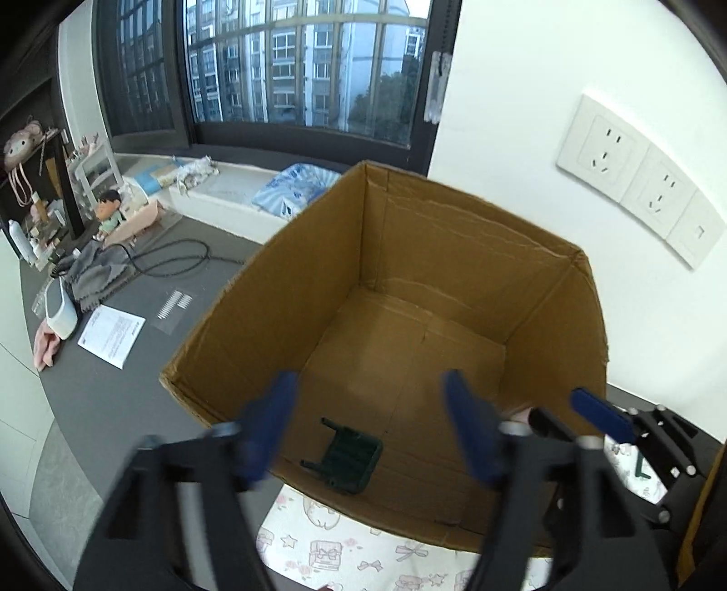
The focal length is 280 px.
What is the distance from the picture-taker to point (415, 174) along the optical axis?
28.1 centimetres

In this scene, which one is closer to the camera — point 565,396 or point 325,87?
point 565,396

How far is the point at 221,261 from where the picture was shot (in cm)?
47.6

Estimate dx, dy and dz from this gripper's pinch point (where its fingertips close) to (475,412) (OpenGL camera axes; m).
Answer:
(0.038, -0.005, 0.042)

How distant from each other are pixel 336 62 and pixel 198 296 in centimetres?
55.1

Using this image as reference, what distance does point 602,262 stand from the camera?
9.84 inches

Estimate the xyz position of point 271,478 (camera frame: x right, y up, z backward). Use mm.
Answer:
(-120, -218, -275)

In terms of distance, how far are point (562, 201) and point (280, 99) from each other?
2.152 ft

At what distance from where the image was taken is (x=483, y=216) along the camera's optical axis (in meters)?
0.281

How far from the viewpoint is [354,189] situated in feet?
0.975

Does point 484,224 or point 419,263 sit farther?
point 419,263

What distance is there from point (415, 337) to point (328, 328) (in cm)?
12.6

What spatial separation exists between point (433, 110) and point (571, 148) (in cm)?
14.3

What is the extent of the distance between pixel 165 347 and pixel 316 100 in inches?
23.43

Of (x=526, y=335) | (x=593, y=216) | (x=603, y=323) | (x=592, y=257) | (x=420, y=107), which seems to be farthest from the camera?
(x=420, y=107)

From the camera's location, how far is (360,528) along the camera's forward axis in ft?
0.816

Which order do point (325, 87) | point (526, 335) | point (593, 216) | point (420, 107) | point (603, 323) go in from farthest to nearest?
point (325, 87)
point (420, 107)
point (526, 335)
point (593, 216)
point (603, 323)

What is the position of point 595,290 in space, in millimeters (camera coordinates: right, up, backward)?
(212, 10, -200)

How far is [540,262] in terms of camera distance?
28.0 cm

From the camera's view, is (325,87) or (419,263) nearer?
(419,263)

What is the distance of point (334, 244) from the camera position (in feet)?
1.012

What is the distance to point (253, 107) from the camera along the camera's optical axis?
0.568m

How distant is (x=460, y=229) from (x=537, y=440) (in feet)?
0.904

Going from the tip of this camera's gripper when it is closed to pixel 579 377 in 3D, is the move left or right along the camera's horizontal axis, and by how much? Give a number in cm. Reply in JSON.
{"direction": "right", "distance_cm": 17.9}

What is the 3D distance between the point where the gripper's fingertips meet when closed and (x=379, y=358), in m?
0.250

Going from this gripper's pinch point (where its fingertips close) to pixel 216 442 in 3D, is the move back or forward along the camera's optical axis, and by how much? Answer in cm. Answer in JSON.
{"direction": "back", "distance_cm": 6.2}

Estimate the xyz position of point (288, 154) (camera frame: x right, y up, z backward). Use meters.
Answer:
(-0.166, 0.296, -0.494)
